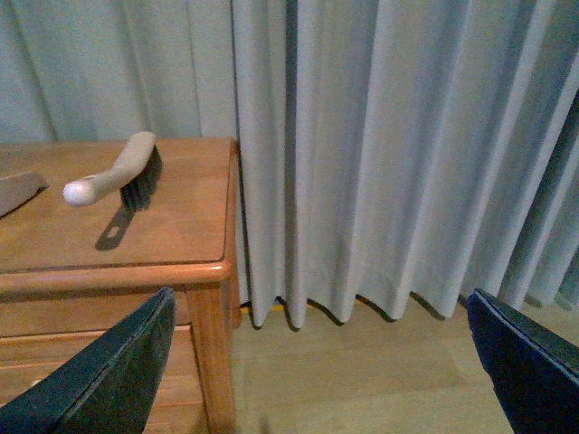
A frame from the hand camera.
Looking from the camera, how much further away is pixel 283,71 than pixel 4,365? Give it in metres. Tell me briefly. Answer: 0.251 meters more distance.
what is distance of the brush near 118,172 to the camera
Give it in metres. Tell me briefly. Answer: Somewhere near 0.386 meters.
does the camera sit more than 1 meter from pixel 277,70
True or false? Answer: False.
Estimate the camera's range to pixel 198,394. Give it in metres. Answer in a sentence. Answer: The camera is 0.478 meters from pixel 198,394.
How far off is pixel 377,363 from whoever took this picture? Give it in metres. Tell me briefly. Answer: 0.881 meters, roughly.
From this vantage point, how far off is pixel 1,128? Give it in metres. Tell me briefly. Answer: Approximately 0.640 meters.
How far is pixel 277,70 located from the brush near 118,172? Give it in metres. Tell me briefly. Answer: roughly 0.378 meters
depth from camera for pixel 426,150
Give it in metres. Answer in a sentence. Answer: Pixel 426,150 sits about 0.715 meters away.
